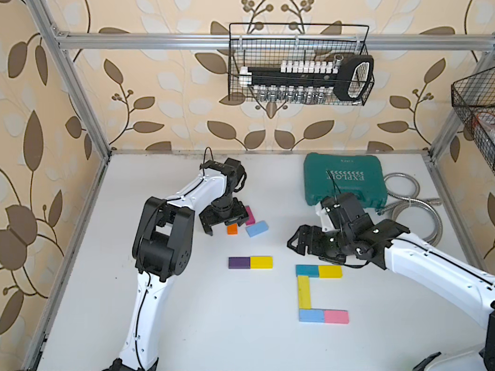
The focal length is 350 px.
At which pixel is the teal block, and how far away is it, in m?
(300, 271), 0.931 m
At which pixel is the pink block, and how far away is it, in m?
(332, 316), 0.852 m
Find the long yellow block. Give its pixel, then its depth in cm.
(304, 281), 91.9 cm
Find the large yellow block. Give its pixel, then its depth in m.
(263, 262), 0.949 m
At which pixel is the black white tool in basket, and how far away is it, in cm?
(350, 77), 85.3 cm
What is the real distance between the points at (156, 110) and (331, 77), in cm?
57.8
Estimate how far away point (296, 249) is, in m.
0.767
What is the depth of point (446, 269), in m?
0.510
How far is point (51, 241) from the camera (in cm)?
96.2
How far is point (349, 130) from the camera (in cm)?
119.9
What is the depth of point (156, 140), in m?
1.245
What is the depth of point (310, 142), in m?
1.232
